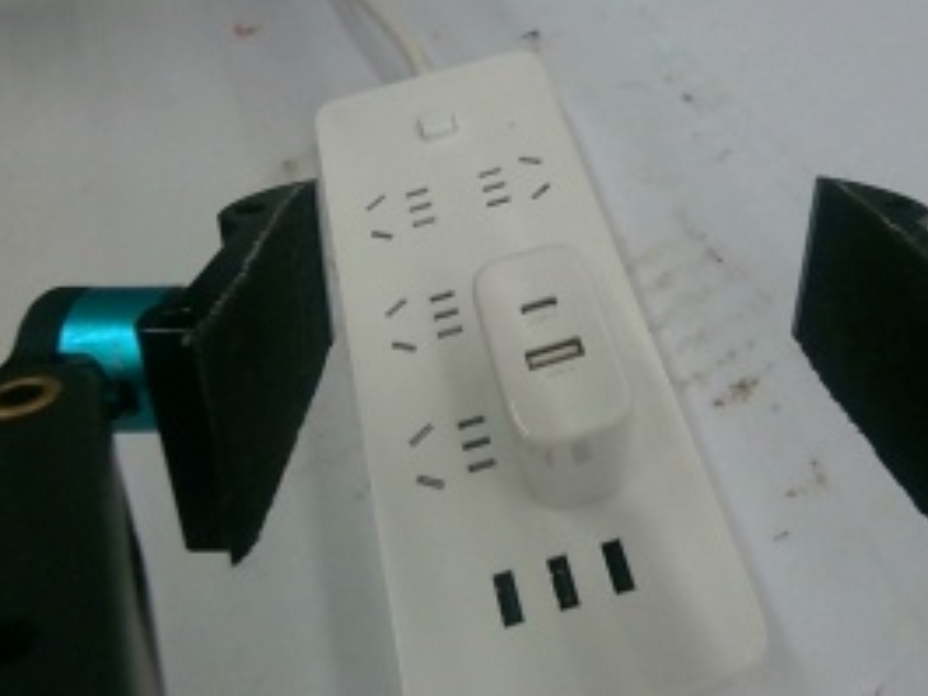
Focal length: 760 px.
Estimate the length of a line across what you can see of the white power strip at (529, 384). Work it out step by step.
Physical span ≈ 8.5 cm
Opposite edges: (361, 413), (659, 363)
Span in pixels = √((659 − 361)² + (413 − 363)²) = 302 px
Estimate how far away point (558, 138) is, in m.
0.262
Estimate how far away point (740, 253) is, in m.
0.263
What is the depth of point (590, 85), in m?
0.314
